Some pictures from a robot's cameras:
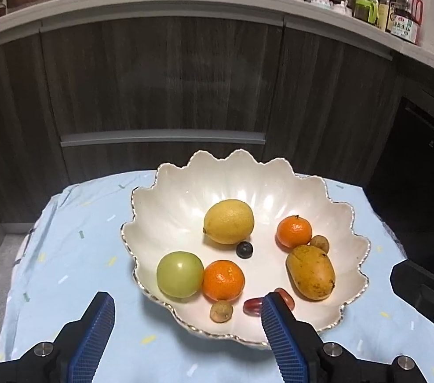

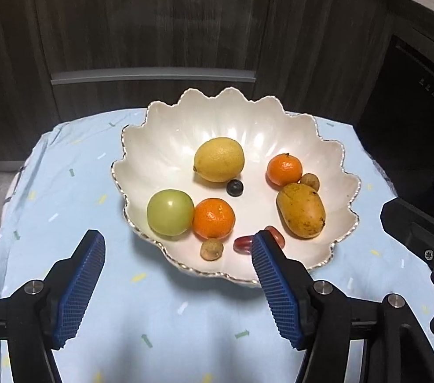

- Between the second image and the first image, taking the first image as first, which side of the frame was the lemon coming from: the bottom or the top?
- The bottom.
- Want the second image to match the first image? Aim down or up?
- Up.
